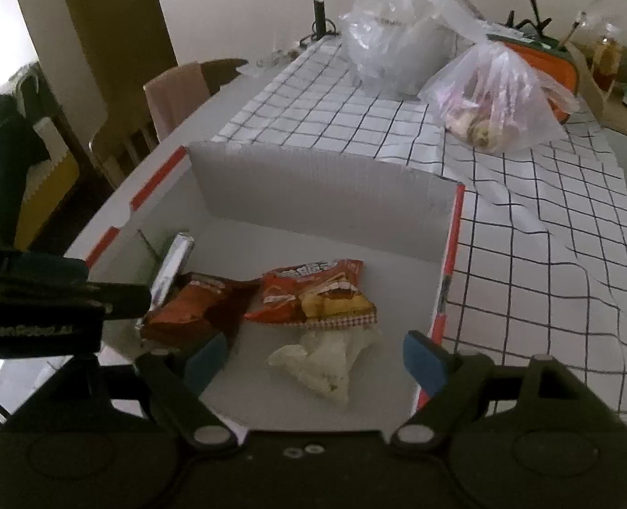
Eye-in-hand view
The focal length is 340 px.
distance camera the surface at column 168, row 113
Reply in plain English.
The surface at column 168, row 113 sits about 750 millimetres away.
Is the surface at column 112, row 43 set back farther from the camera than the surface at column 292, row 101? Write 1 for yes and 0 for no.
1
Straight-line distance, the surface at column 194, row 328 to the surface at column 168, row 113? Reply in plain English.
I'd say 687 millimetres.
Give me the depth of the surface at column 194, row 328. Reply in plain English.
It's 265 millimetres away.
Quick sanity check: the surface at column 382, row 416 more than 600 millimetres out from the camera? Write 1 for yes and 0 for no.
0
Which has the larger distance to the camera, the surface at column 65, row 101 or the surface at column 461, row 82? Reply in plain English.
That would be the surface at column 65, row 101.
